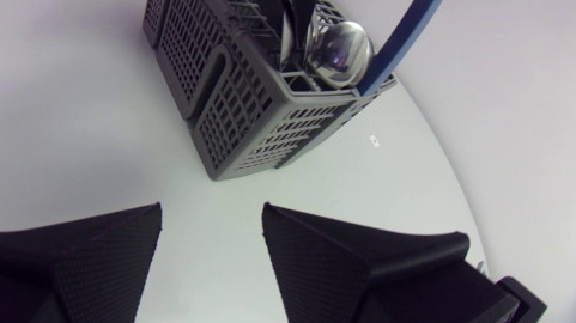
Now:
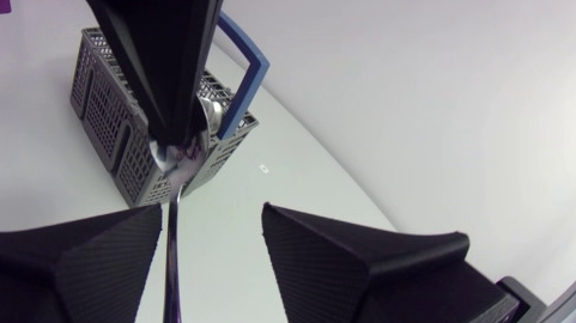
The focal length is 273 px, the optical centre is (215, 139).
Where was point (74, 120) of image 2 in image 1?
[146, 52]
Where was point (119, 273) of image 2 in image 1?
on the gripper
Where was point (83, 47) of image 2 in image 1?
out of view
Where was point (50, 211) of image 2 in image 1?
[94, 169]
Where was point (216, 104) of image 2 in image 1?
[366, 39]
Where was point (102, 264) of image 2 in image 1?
on the gripper
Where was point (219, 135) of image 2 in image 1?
[361, 89]
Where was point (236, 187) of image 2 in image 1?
[344, 160]
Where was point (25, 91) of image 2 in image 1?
[85, 14]
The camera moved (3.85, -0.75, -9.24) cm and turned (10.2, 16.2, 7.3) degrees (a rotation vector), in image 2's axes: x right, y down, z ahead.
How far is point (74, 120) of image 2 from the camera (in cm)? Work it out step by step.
Match in image 1: (146, 52)
Lens distortion: too large to triangulate
Depth ≈ 35.2 cm
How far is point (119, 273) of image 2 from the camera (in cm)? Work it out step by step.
Match in image 1: it moves with the camera, so can't triangulate
Depth ≈ 7.5 cm
